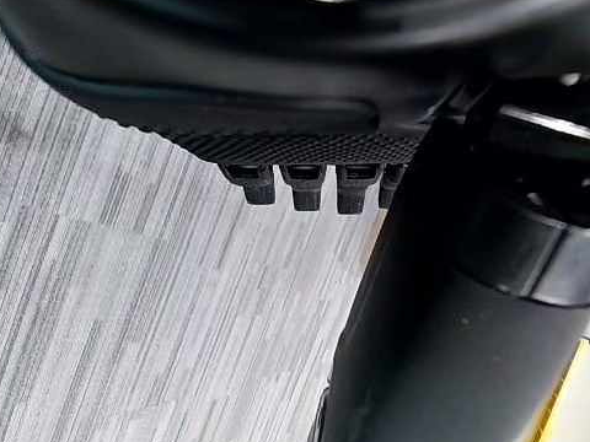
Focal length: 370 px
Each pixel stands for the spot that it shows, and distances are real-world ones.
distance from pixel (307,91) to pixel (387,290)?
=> Somewhere around 37 millimeters.
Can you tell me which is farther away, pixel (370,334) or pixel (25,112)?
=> Looks like pixel (25,112).
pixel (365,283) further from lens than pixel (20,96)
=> no
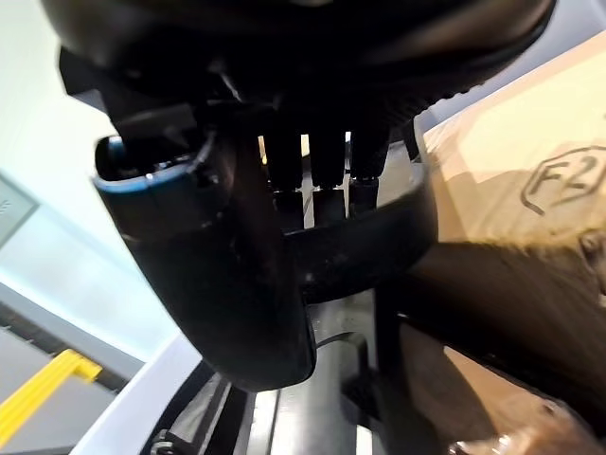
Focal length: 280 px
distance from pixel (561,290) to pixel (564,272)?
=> Somewhere around 6 millimeters.
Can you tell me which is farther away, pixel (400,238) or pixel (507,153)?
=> Looks like pixel (507,153).
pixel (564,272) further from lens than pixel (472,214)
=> no
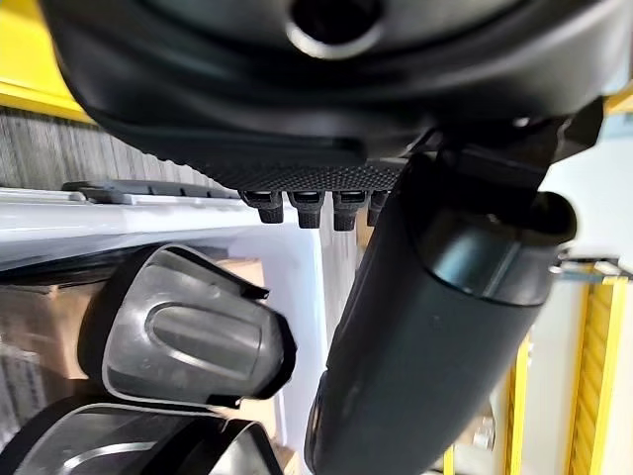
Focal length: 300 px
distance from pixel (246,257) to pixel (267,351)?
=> Somewhere around 141 millimeters.
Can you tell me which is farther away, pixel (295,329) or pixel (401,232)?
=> Looks like pixel (295,329).
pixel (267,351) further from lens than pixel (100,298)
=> yes
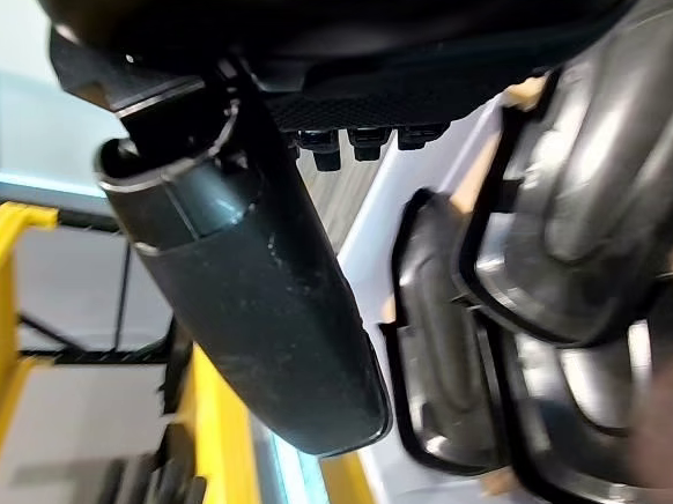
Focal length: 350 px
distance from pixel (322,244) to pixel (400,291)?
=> Somewhere around 393 millimeters.
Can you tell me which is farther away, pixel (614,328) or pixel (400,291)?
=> Looks like pixel (400,291).
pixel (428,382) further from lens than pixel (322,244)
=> yes
